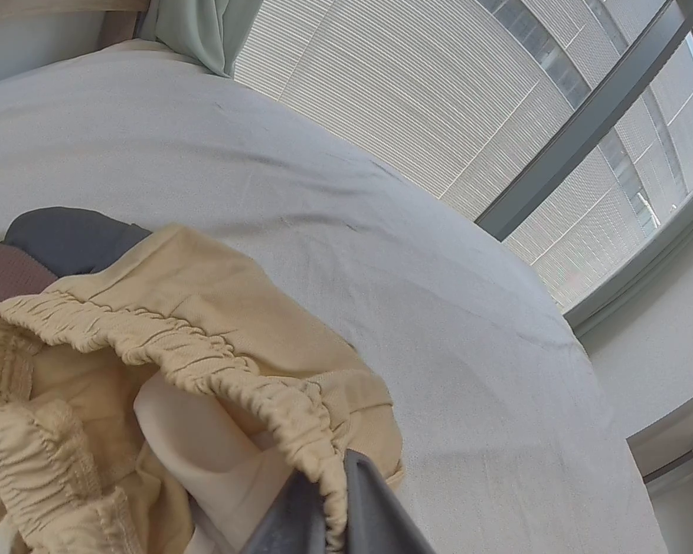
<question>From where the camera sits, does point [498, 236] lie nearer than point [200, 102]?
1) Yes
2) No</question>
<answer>2</answer>
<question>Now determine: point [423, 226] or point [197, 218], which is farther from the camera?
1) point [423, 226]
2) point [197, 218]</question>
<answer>1</answer>
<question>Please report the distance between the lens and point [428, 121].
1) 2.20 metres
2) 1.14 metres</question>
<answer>2</answer>
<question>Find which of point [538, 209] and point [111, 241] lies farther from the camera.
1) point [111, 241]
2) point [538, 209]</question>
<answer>2</answer>
